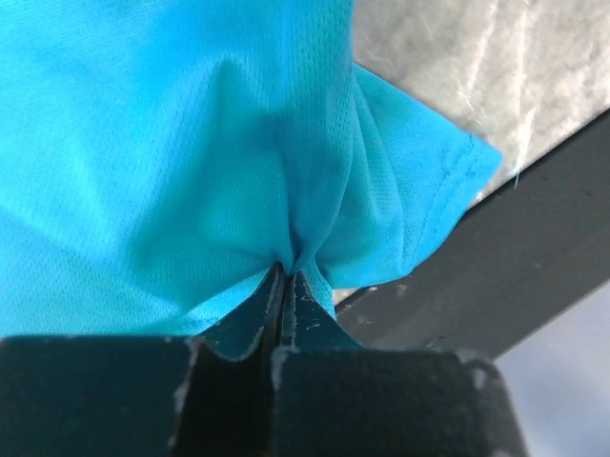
- how far is it the spot at pixel (288,114) to the spot at pixel (216,158)
Report lengths in inches. Answer in a sentence.
- Taking depth into account, the spot at pixel (288,114) and the spot at pixel (216,158) are 1.3 inches apart.
- how far is it the spot at pixel (402,318) to the spot at pixel (415,249)
Report lengths in inches. Answer in a sentence.
- Taking depth into account, the spot at pixel (402,318) and the spot at pixel (415,249) are 1.9 inches apart.
- how far is it the spot at pixel (385,118) to the spot at pixel (108,129)
Report lengths in inches. Answer in a sentence.
- Taking depth into account, the spot at pixel (385,118) and the spot at pixel (108,129) are 4.1 inches apart.
- Is distance camera to the spot at pixel (216,158) smaller than 3 inches? Yes or no?
- No
- what is distance of the spot at pixel (402,318) to the camera
Report lengths in inches. Answer in a sentence.
- Seen from the camera, the spot at pixel (402,318) lies at a depth of 8.3 inches.
- Is the camera closer to the spot at pixel (108,129) than to the spot at pixel (518,232)? Yes or no?
- Yes
- What's the range from the camera to the spot at pixel (415,249) (inches)? Answer in a sentence.
- The range from the camera to the spot at pixel (415,249) is 7.2 inches.
